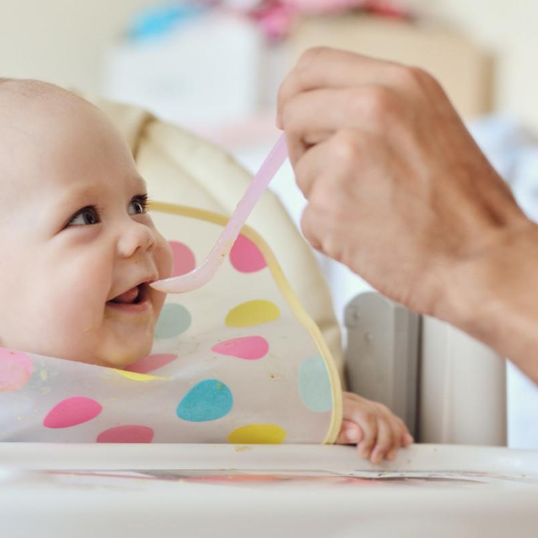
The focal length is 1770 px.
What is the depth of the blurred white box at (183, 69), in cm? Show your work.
Edges: (105, 67), (263, 67)
True span ≈ 26.5 cm
Span in the image = 263 − 105 = 158 px
Distance = focal length × true span / span in the image = 1770 × 26.5 / 158 = 296.9 cm
